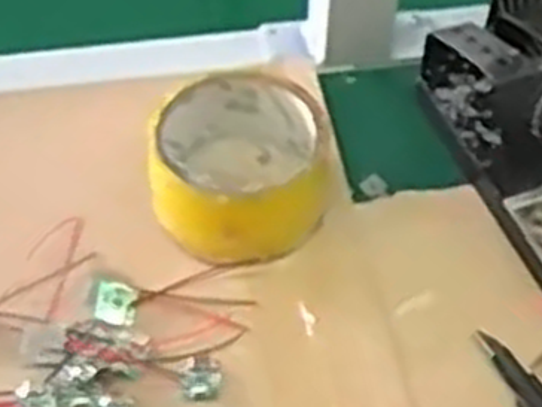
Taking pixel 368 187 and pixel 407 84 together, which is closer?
pixel 368 187

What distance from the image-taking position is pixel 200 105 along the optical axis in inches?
23.19

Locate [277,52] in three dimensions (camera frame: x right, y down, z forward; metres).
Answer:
(0.004, -0.087, 0.663)

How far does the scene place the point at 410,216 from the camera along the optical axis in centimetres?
58.6

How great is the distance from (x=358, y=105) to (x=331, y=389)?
0.201 meters

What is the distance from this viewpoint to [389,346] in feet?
1.768

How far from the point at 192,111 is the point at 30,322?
5.26 inches

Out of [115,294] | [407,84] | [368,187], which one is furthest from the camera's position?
[407,84]

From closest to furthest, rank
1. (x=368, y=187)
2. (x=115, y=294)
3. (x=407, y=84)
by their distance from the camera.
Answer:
(x=115, y=294) → (x=368, y=187) → (x=407, y=84)

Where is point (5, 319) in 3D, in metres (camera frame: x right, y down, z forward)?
(-0.121, 0.053, 0.538)

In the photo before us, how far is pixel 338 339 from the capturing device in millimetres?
545

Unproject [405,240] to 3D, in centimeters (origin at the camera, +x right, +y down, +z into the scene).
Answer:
(6.8, 1.9, 57.7)

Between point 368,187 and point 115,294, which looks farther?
point 368,187

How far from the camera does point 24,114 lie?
615 mm

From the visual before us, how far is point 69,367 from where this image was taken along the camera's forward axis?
1.699ft

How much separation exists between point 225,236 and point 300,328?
5.7 cm

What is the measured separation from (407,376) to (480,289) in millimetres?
60

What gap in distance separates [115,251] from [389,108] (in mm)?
194

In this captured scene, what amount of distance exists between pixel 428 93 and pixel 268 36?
10.4 centimetres

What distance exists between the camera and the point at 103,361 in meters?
0.521

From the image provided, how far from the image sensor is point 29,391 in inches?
20.12

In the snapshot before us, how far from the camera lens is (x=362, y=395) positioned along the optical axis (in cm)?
52.5
